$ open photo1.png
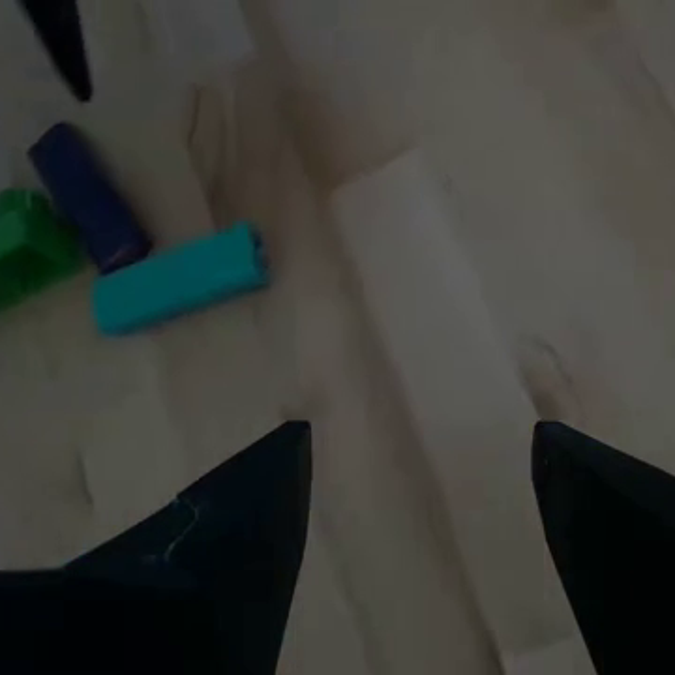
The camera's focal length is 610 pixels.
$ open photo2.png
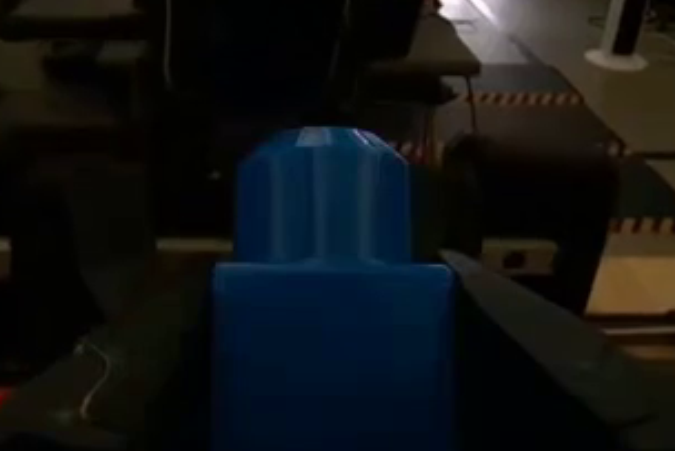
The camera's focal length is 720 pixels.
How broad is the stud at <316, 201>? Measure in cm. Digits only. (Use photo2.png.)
2.3
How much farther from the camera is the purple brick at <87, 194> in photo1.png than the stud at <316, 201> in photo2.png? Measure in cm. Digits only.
17.6
